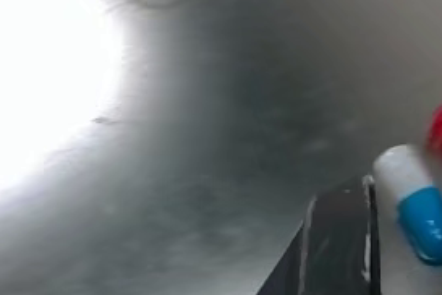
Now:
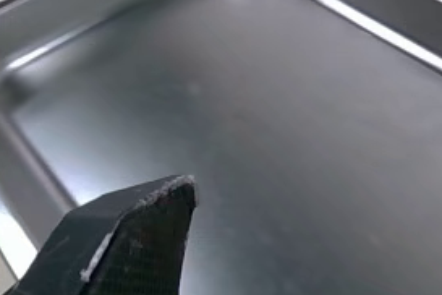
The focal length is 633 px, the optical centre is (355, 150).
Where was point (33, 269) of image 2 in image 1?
on the gripper
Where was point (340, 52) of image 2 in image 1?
out of view
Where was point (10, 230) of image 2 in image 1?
out of view
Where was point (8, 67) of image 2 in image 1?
out of view
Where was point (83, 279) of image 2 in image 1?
on the gripper
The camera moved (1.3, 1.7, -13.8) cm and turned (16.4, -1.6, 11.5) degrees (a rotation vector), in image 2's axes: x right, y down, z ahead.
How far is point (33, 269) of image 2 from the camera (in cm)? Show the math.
Same point in image 1: it moves with the camera, so can't triangulate
Depth ~ 6.8 cm
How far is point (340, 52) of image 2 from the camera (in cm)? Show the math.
Same point in image 1: out of view, so can't triangulate
Depth ~ 30.0 cm
